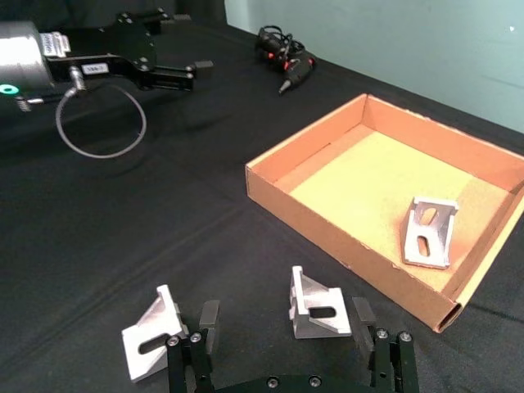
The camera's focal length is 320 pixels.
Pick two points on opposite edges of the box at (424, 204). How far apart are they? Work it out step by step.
Physical span ≈ 20.4 cm
Opposite edges: (312, 123), (495, 256)
Span in the image = √((495 - 312)² + (256 - 123)²) = 226 px
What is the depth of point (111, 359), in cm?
21.6
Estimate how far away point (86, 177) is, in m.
0.349
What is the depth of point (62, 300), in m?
0.246
